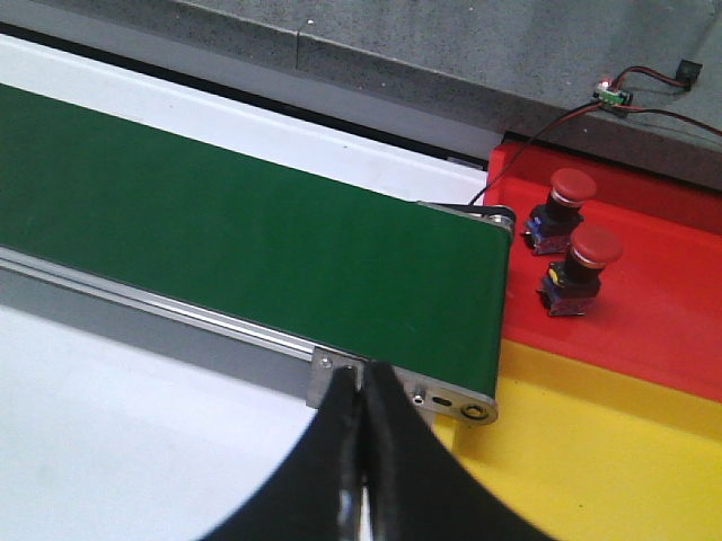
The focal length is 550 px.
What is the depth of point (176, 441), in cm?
35.1
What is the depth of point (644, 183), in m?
0.548
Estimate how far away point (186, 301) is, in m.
0.339
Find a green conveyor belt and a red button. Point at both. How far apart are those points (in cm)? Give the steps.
Green conveyor belt: pixel (359, 271), depth ≈ 37.5 cm
Red button: pixel (595, 245), depth ≈ 41.4 cm
Gap across the image ≈ 17.6 cm
Depth gap = 41.4 - 37.5 = 3.9 cm
Total distance = √(gap across the image² + depth gap²) = √(17.6² + 3.9²) = 18.0 cm
